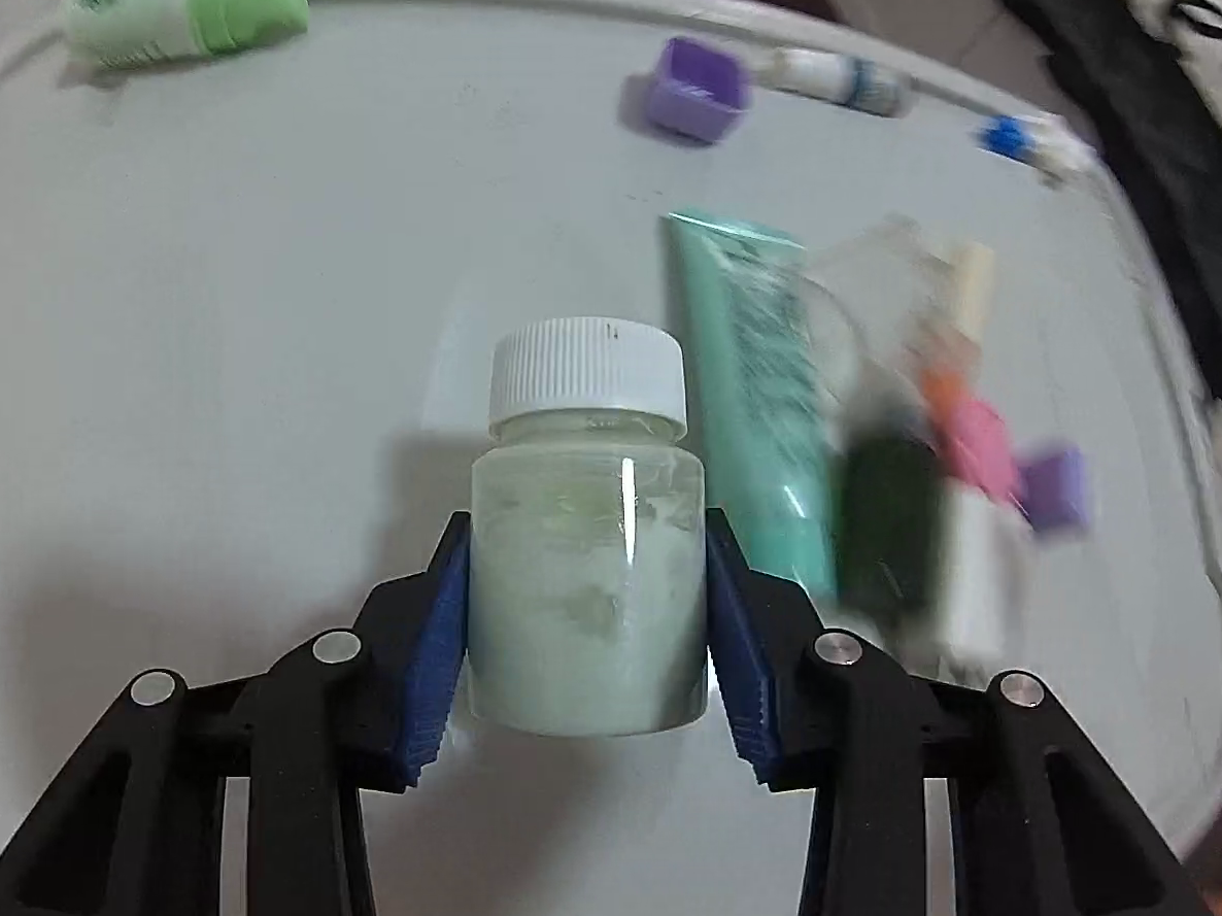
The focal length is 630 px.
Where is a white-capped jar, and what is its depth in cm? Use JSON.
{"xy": [586, 531], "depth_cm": 9.5}
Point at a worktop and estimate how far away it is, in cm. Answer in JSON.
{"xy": [176, 328], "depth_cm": 14.5}
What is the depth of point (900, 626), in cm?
15.6
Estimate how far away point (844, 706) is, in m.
0.07
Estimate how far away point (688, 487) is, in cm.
10.1
